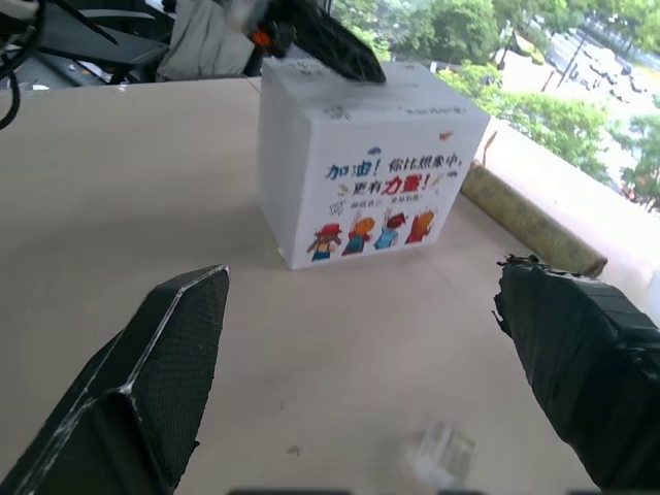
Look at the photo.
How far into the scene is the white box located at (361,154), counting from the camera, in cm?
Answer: 29.5 cm
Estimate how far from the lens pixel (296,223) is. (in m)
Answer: 0.315 m
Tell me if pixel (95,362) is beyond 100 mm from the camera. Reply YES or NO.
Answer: NO
